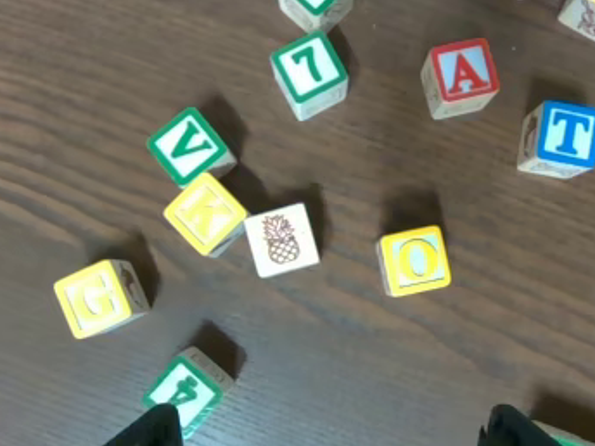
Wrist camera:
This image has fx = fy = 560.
From the camera, how far is point (220, 401)? (Unit: centimeters) Number only.

29.6

Please compute the straight-line distance between point (144, 313) and point (128, 293). (Unit: centimeters) Number only.

2.6

How far back from the lens is point (144, 313)? (Unit: centimeters) Number only.

30.2

Give the depth of point (367, 16) relative to the camera. (Unit: centimeters) Number only.

31.4

Distance from point (268, 142) to point (220, 401)? (Unit: centimeters) Number only.

14.1

Point (578, 16): more than 10 cm from the lens or not? Answer yes or no.

yes

Distance of point (128, 293) from the lens? (Unit: centimeters) Number only.

28.0

Tell me the distance from the viewpoint to point (31, 320). (Unit: centimeters) Number only.

30.6

